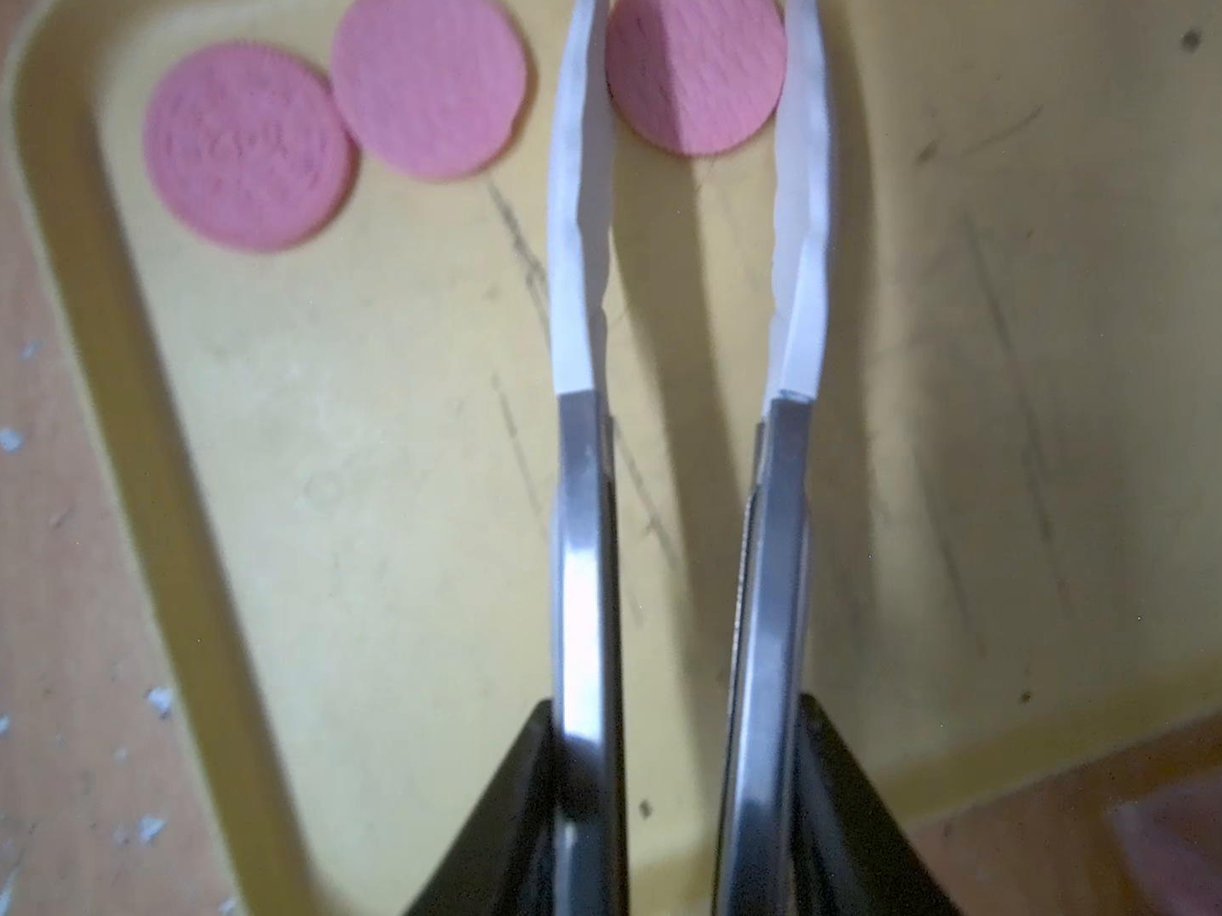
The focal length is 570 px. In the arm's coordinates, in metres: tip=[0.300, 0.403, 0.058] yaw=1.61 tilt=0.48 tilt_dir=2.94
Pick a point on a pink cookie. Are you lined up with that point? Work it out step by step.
Pink cookie: pixel (428, 61)
Where the gripper would land: (642, 625)
Offset right in the picture ≈ -0.049 m
Offset up in the picture ≈ 0.123 m
Picture right, in the arm's axes = (cos(yaw), sin(yaw)) = (cos(1.61), sin(1.61)) = (-0.039, 0.999)
Picture up, in the arm's axes = (-sin(yaw), cos(yaw)) = (-0.999, -0.039)
Move = offset right * picture right + offset up * picture up = -0.049 * (-0.039, 0.999) + 0.123 * (-0.999, -0.039) = (-0.121, -0.054) m
Goal = tip + move = (0.300, 0.403) + (-0.121, -0.054) = (0.179, 0.349) m
Distance to move = sqrt((-0.121)^2 + (-0.054)^2) = 0.133 m
Lined up (within 0.02 m)? 0.133 >= 0.02, so no
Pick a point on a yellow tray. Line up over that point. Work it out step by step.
Yellow tray: pixel (1127, 487)
Where the gripper would land: (642, 625)
Offset right in the picture ≈ 0.128 m
Offset up in the picture ≈ 0.031 m
Picture right, in the arm's axes = (cos(yaw), sin(yaw)) = (cos(1.61), sin(1.61)) = (-0.039, 0.999)
Picture up, in the arm's axes = (-sin(yaw), cos(yaw)) = (-0.999, -0.039)
Move = offset right * picture right + offset up * picture up = 0.128 * (-0.039, 0.999) + 0.031 * (-0.999, -0.039) = (-0.036, 0.127) m
Goal = tip + move = (0.300, 0.403) + (-0.036, 0.127) = (0.264, 0.530) m
Distance to move = sqrt((-0.036)^2 + 0.127^2) = 0.132 m
Lined up to begin with (within 0.02 m)? 0.132 >= 0.02, so no
